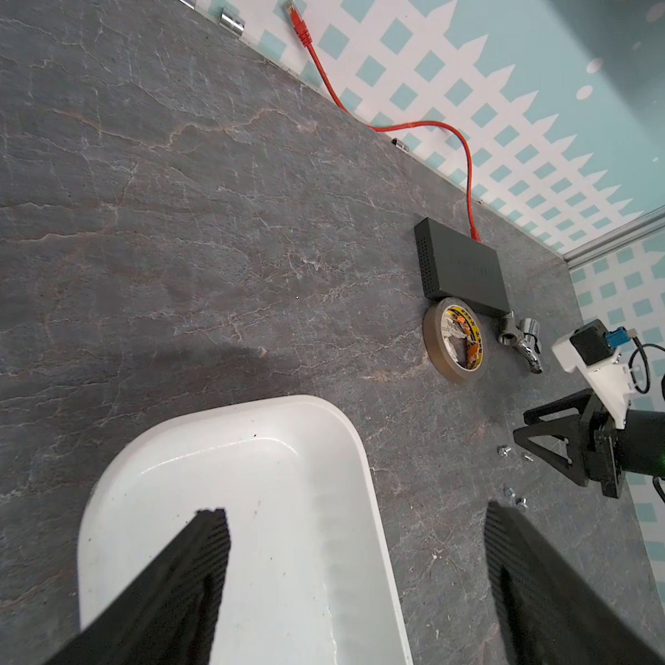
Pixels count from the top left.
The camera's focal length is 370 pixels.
State whether the tape appears left or right of the gripper.
A. left
B. right
B
Robot, how far forward along the gripper's pointing direction is the tape from your fingertips?
A. 0.183 m
B. 0.355 m
C. 0.689 m
B
